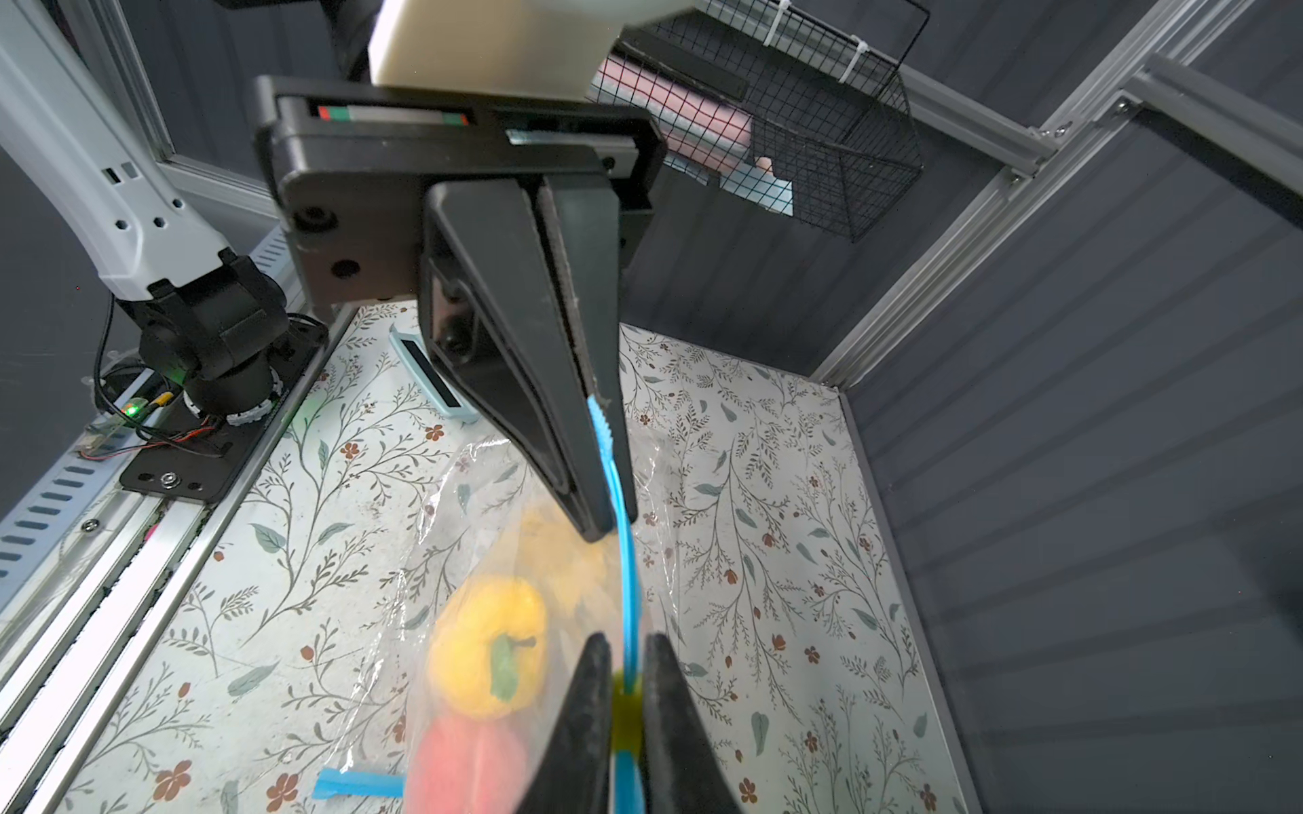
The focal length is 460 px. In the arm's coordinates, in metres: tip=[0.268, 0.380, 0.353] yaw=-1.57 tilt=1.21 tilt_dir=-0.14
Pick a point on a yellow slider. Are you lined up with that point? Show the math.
Yellow slider: pixel (625, 704)
Going straight down, the gripper lands at: (467, 775)
Gap right in the image ~ -0.005 m (as if seen from straight overhead; perspective puts the point's pixel right of the landing spot)
Gap up in the image ~ -0.009 m (as if seen from straight overhead; perspective puts the point's pixel above the landing spot)
Image right, in the arm's axes = (cos(yaw), sin(yaw)) = (cos(-1.57), sin(-1.57)) = (0.001, -1.000)
Image up, in the arm's axes = (-sin(yaw), cos(yaw)) = (1.000, 0.001)
Move = gap right * image right + gap up * image up = -0.005 * (0.001, -1.000) + (-0.009) * (1.000, 0.001) = (-0.009, 0.005) m
Goal = tip + move = (0.268, 0.380) + (-0.009, 0.005) = (0.259, 0.385) m
Distance to move = sqrt((-0.009)**2 + 0.005**2) = 0.010 m
Lined up (within 0.02 m)? 0.010 < 0.02, so yes
